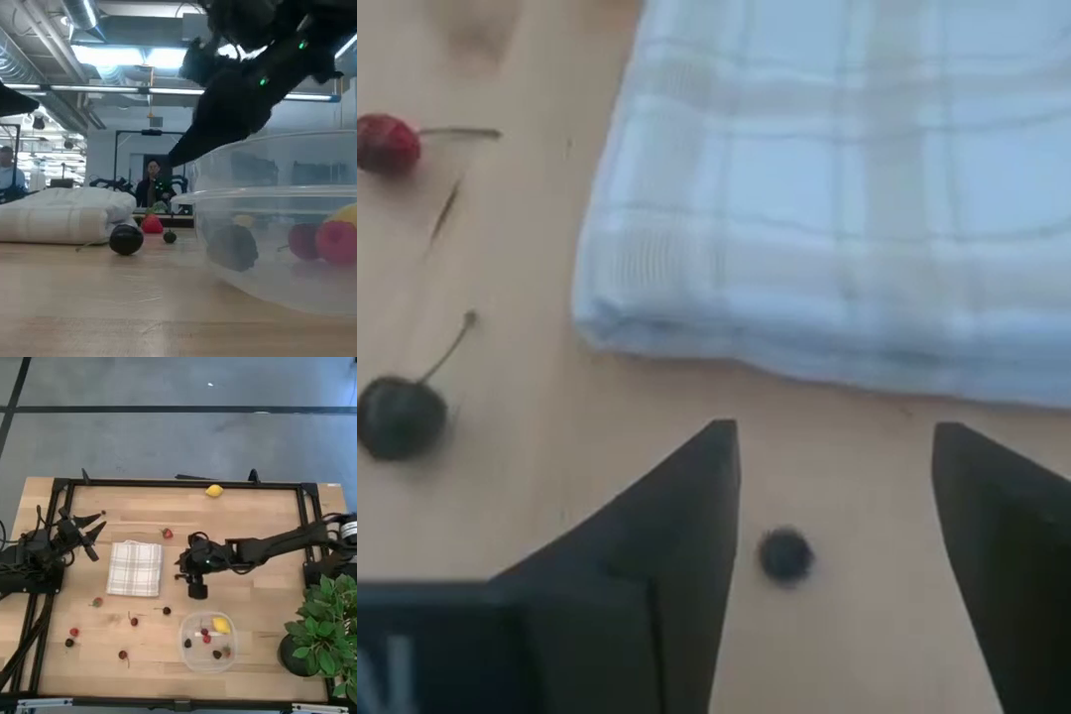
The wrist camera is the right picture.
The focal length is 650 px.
The tiny dark berry near (786, 556): does the gripper go up or down in its camera picture to point straight at it?
[A] down [B] up
A
Left or right of the gripper: the checked cloth near (875, 190)?
[A] right [B] left
A
Give me the in-plane correction for aiming the gripper at the red cherry near (380, 139).
[A] left 14.2 cm, up 4.8 cm [B] right 14.2 cm, up 4.8 cm [C] left 14.2 cm, down 4.8 cm [D] right 14.2 cm, down 4.8 cm
A
tcp to the tiny dark berry near (786, 556) along the approach axis, how far
[A] 2.0 cm [B] 3.3 cm [C] 8.8 cm [D] 5.4 cm
D
